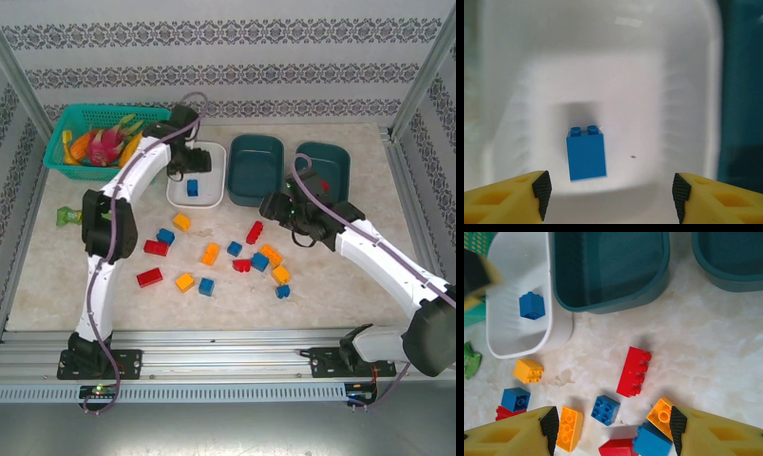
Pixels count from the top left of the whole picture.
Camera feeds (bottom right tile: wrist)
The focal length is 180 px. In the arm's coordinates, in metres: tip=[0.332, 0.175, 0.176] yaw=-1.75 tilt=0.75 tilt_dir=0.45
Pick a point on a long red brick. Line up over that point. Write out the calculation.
Long red brick: pixel (633, 371)
Where the gripper would land: (675, 387)
Gap right in the picture ≈ -0.045 m
Gap up in the picture ≈ 0.021 m
Picture right, in the arm's axes = (cos(yaw), sin(yaw)) = (cos(-1.75), sin(-1.75)) = (-0.178, -0.984)
Picture up, in the arm's axes = (-sin(yaw), cos(yaw)) = (0.984, -0.178)
Move = gap right * picture right + gap up * picture up = -0.045 * (-0.178, -0.984) + 0.021 * (0.984, -0.178) = (0.029, 0.041) m
New position = tip + move = (0.332, 0.175) + (0.029, 0.041) = (0.361, 0.216) m
Distance to move = sqrt(0.029^2 + 0.041^2) = 0.050 m
Lined up already (within 0.02 m)? 0.050 >= 0.02, so no
